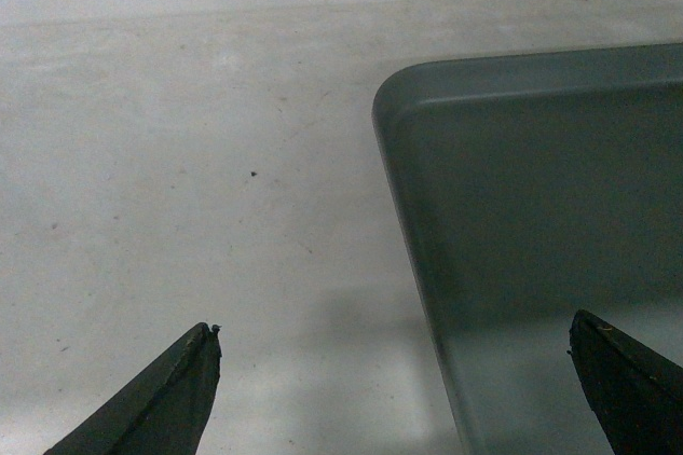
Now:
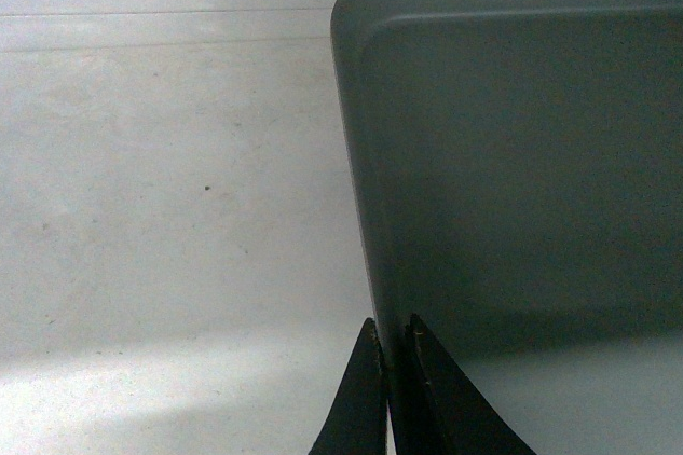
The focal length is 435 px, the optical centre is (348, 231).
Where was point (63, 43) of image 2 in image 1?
[72, 14]
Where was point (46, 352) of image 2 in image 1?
[58, 389]
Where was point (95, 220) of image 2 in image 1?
[116, 216]
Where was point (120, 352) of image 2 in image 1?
hidden
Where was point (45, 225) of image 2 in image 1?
[55, 224]
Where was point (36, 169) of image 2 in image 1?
[43, 158]
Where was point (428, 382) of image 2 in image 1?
on the gripper
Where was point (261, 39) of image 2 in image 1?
[302, 5]
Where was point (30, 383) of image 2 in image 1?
[37, 434]
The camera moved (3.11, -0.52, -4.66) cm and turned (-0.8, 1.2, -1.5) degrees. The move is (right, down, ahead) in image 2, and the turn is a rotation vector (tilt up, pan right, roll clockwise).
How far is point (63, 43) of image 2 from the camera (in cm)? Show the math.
Match in image 1: (72, 14)
Lens distortion: small
With the camera's turn undone = (72, 14) rotated by (0.8, -1.2, 1.5) degrees = (63, -4)
Shift in y = -4 - 43 = -47 px
Pixels from centre = -4 - 231 = -235 px
Depth = (focal length * move down - pixels from centre * move ahead) / shift = (435 * (-0.52) - (-235) * (-4.66)) / (-47) = (-226.2 - 1095.1) / (-47) = -1321.3 / (-47) = 28.1 cm
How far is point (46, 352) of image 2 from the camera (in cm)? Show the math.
Match in image 1: (58, 389)
Lens distortion: small
With the camera's turn undone = (58, 389) rotated by (0.8, -1.2, 1.5) degrees = (42, 377)
Shift in y = 377 - 352 = 25 px
Pixels from centre = 377 - 231 = 146 px
Depth = (focal length * move down - pixels from centre * move ahead) / shift = (435 * (-0.52) - 146 * (-4.66)) / 25 = (-226.2 - (-680.36)) / 25 = 454.16 / 25 = 18.2 cm
